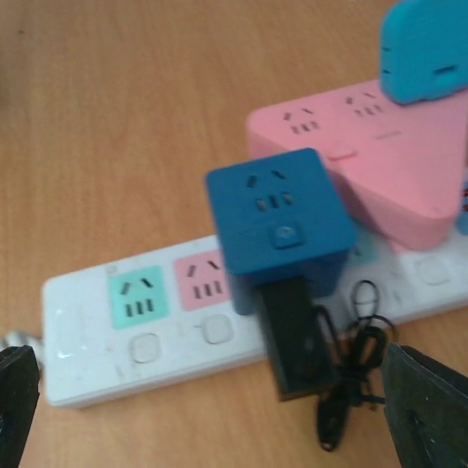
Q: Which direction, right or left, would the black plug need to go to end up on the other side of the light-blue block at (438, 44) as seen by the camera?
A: right
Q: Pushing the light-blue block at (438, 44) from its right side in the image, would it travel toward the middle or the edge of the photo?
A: the middle
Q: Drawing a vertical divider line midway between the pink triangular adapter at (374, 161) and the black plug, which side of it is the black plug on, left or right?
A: left
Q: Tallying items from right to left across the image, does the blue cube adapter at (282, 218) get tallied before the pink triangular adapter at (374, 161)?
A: no
